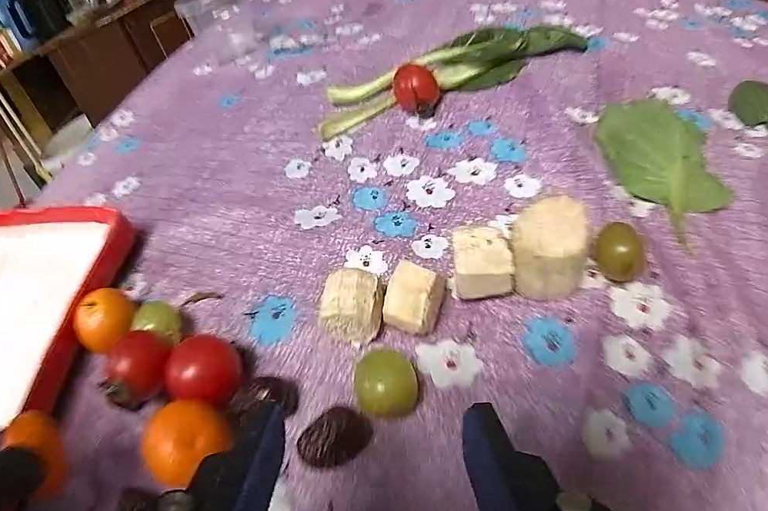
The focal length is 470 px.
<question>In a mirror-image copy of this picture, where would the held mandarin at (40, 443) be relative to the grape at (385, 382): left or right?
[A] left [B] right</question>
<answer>B</answer>
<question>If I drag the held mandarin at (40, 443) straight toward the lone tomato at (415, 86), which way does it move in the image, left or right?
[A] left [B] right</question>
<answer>B</answer>
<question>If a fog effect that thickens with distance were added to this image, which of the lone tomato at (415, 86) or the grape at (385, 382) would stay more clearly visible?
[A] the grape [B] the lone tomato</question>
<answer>A</answer>
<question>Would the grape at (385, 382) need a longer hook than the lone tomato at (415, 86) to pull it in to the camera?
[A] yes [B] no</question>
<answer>B</answer>
